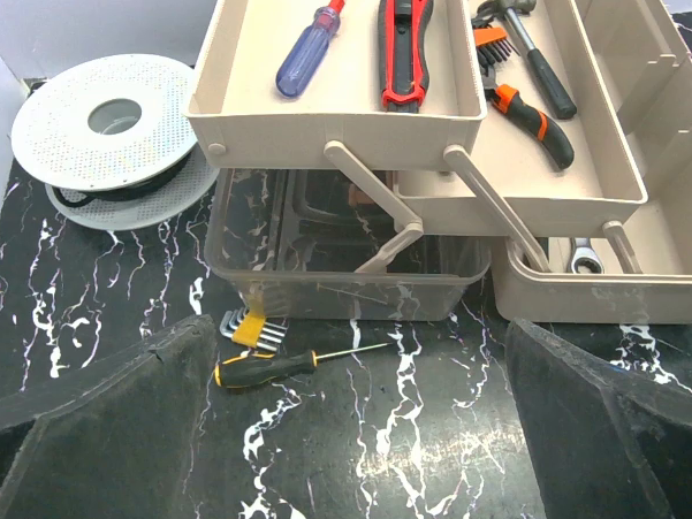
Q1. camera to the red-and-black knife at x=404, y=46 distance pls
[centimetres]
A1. Somewhere near 34.9 cm.

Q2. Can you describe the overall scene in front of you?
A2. A beige toolbox with fold-out trays stands open on a dark, white-veined marble-look surface, with hand tools in its trays. A clear plastic container sits below the trays, and a white spool-like object is off to the left. A screwdriver and a set of hex keys in a yellow holder lie on the surface in front.

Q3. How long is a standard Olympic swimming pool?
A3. 50 metres

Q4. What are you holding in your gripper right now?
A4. I'm not holding anything; my gripper is open and empty.

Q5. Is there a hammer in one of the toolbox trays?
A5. Yes, a hammer with a dark handle is lying in one of the trays.

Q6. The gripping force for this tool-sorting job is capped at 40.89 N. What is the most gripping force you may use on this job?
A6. You may use at most 40.89 N of gripping force, so that is my cap.

